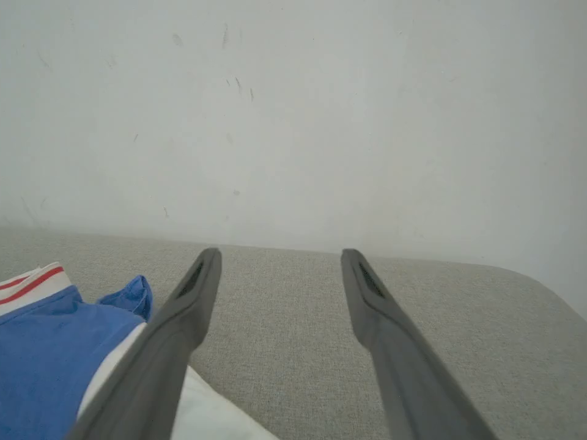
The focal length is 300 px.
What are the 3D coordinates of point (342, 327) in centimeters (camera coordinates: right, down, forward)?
(4.7, 10.5, 29.7)

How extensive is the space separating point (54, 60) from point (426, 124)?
1.752ft

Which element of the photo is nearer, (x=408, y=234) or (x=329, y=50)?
(x=329, y=50)

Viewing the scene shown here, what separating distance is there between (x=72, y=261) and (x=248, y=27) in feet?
1.20

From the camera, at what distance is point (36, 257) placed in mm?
359

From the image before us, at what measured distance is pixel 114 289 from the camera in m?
0.31

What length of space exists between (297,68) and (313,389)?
372mm

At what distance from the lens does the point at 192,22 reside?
377 mm

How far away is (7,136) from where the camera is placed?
461 mm

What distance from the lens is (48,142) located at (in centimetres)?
46.4

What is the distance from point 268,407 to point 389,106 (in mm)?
386

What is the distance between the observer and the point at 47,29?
1.257ft

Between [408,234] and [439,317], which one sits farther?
[408,234]

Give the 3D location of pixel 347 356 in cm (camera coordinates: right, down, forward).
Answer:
(4.7, 12.0, 26.6)

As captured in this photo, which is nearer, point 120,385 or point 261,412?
point 120,385

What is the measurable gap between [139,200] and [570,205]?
709 mm

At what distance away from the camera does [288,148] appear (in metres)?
0.46

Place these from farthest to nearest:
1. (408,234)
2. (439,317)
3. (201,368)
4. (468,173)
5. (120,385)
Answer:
1. (408,234)
2. (468,173)
3. (439,317)
4. (201,368)
5. (120,385)

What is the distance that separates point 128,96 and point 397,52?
376mm

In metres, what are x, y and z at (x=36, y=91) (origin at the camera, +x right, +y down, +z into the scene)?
(-0.383, -0.192, 0.424)

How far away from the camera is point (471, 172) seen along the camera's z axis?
46.3cm

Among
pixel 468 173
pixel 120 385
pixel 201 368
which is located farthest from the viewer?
pixel 468 173

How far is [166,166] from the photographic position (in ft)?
1.56
